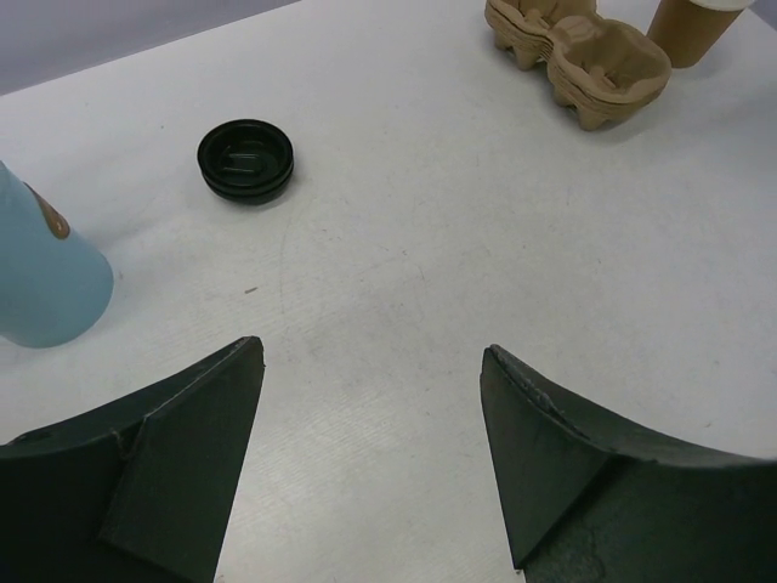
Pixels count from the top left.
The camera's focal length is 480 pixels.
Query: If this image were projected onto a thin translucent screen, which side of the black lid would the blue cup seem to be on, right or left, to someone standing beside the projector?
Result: left
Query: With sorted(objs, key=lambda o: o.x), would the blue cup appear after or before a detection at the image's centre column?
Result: before
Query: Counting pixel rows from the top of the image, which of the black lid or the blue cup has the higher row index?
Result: the blue cup
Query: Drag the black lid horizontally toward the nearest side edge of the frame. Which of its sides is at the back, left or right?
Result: right
